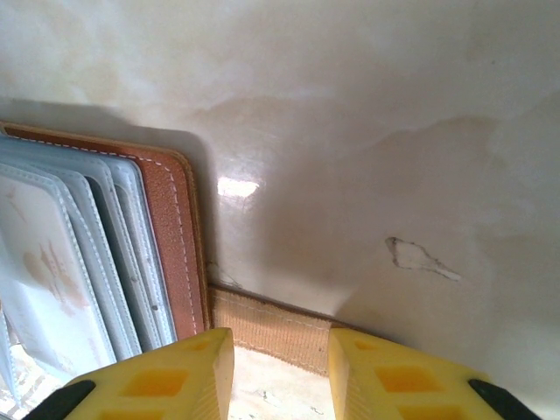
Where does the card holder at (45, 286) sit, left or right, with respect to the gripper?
Easy: left.
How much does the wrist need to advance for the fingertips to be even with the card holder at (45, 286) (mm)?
Looks like 13 mm.
